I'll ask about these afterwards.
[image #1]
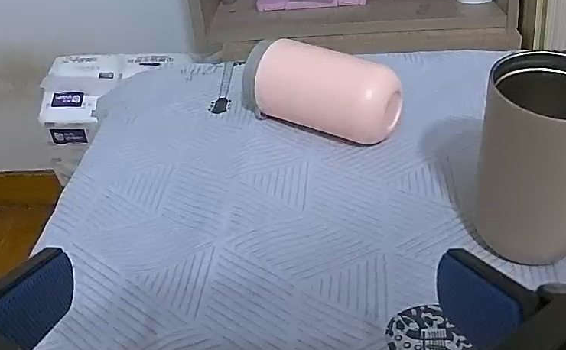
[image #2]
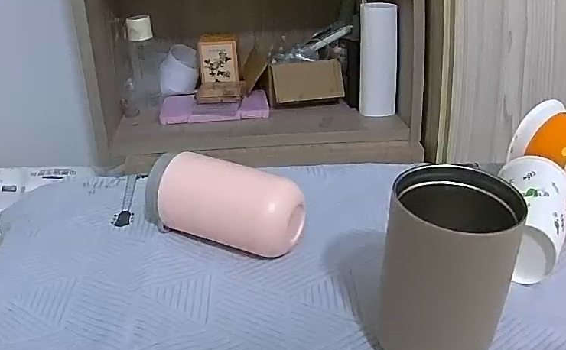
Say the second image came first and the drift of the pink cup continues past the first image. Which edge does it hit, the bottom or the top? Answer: The top.
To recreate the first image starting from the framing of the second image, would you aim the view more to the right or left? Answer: Left.
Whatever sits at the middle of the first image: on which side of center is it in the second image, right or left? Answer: Left.
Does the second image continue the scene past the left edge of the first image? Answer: No.
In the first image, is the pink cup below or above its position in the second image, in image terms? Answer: Above.
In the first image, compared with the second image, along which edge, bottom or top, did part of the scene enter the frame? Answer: Bottom.
